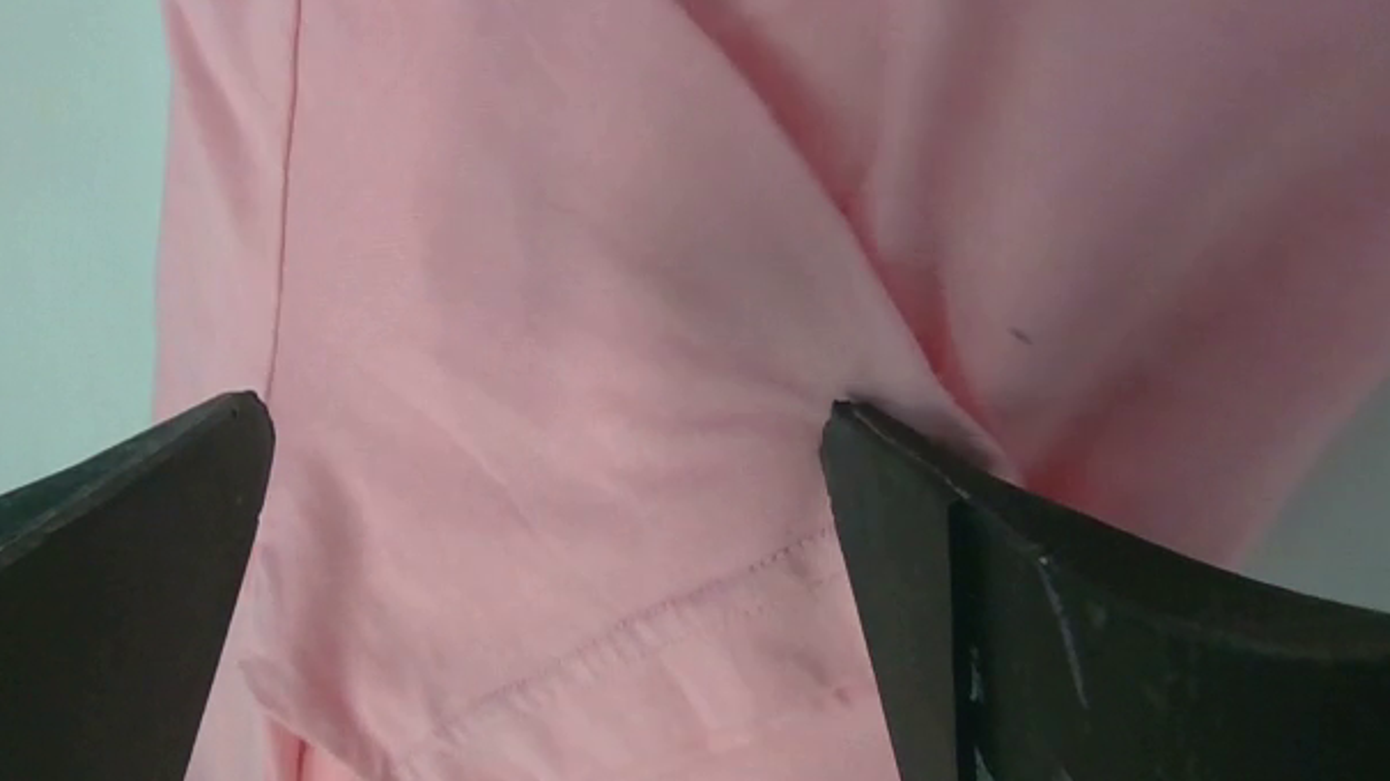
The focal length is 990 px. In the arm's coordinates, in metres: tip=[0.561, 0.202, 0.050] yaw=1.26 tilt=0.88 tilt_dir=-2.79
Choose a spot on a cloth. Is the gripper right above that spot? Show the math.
Cloth: at (970, 90)
Spot straight below the gripper: (635, 385)
Error right in the image ≈ 0.051 m
Error up in the image ≈ 0.049 m
Image right, in the arm's axes = (cos(yaw), sin(yaw)) = (cos(1.26), sin(1.26)) = (0.306, 0.952)
Image up, in the arm's axes = (-sin(yaw), cos(yaw)) = (-0.952, 0.306)
Move = error right · image right + error up · image up = 0.051 · (0.306, 0.952) + 0.049 · (-0.952, 0.306) = (-0.031, 0.064) m
Goal = tip + move = (0.561, 0.202) + (-0.031, 0.064) = (0.530, 0.266) m
Length of the move = √((-0.031)² + 0.064²) = 0.071 m
Lined up (within 0.02 m)? 0.071 ≥ 0.02, so no
